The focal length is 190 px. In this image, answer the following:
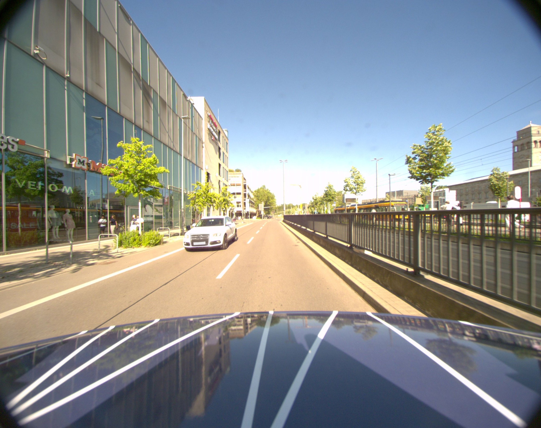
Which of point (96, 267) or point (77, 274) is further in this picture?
point (96, 267)

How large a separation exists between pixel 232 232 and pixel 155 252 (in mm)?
3971

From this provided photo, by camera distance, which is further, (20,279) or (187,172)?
(187,172)

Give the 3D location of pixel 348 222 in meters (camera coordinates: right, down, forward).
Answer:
(2.21, 0.18, 5.50)

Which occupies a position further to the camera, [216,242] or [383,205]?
[383,205]

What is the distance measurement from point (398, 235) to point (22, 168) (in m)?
18.5

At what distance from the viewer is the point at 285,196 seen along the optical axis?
46.9 m

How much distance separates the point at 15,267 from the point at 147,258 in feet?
13.1

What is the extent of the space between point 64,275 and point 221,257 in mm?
4834

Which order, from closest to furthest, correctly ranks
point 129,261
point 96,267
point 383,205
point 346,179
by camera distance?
point 96,267
point 129,261
point 346,179
point 383,205

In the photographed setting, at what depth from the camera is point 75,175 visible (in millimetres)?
10942

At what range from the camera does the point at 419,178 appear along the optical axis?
38.0ft

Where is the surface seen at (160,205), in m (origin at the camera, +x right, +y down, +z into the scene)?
(-11.09, -1.02, 19.01)

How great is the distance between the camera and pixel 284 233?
55.0ft

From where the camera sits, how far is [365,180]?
66.9 feet

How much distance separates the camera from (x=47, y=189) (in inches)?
446

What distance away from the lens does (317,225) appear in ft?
30.7

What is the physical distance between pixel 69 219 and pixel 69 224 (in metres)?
0.25

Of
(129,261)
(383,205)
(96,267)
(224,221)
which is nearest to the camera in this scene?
(96,267)

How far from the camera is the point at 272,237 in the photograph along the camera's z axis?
1393cm

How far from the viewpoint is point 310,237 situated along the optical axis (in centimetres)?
1026

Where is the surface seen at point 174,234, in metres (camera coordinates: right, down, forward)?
(-8.91, 1.70, 17.44)

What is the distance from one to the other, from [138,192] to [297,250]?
9.61 meters
